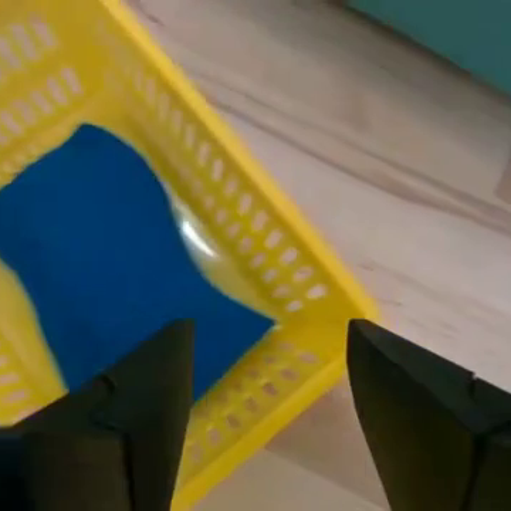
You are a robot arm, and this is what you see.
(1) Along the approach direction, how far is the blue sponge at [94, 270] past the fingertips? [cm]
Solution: 6.4 centimetres.
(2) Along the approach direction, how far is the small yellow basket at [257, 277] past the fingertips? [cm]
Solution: 6.1 centimetres.
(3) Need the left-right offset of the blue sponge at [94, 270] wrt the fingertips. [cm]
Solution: 6.1 centimetres left.
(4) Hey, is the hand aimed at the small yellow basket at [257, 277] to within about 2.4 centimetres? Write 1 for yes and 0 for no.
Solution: 1
